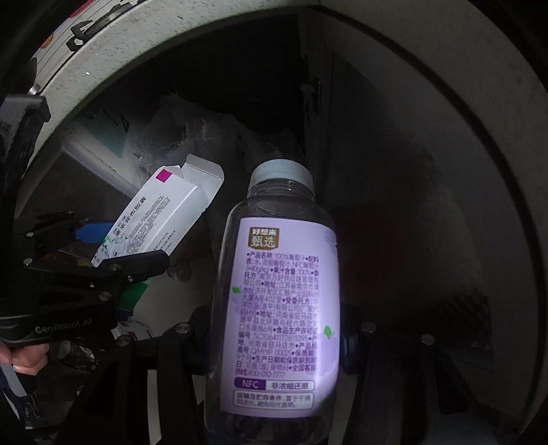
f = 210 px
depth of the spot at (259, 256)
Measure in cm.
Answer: About 8.1 centimetres from the camera.
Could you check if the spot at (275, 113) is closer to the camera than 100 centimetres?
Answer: yes
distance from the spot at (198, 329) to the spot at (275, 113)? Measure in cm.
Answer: About 46.7 centimetres apart.
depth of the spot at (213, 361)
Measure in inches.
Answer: Somewhere near 2.6 inches.
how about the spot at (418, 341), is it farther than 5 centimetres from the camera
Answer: yes
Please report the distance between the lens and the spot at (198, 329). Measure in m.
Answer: Approximately 0.080 metres.
